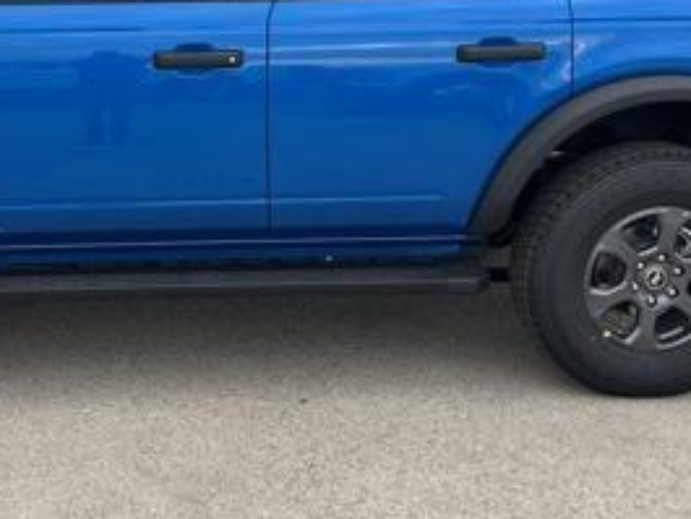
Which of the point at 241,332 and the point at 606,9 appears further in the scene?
the point at 241,332

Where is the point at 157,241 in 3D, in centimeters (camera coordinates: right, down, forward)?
(-57, -5, 388)

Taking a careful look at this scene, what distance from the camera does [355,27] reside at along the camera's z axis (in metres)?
3.71

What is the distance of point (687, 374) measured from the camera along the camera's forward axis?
4.12m

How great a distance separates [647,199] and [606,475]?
85 cm

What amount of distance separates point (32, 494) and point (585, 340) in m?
1.72

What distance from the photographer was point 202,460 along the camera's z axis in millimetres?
3605

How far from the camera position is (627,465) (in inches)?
146

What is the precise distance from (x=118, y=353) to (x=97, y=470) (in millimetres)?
878

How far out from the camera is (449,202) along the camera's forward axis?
392 cm

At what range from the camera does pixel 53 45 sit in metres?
3.56

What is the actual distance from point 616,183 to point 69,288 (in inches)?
65.5

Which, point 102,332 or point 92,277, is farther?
point 102,332

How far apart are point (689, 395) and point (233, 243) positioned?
150cm

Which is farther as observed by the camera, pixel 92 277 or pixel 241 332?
pixel 241 332

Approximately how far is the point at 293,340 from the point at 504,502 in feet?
4.16

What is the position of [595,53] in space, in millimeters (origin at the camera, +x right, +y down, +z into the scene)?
(733, -611, 3843)

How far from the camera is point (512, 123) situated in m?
3.84

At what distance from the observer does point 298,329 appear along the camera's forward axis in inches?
182

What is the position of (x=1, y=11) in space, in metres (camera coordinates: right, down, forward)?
(-1.00, -0.72, 3.58)

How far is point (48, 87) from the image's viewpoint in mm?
3573
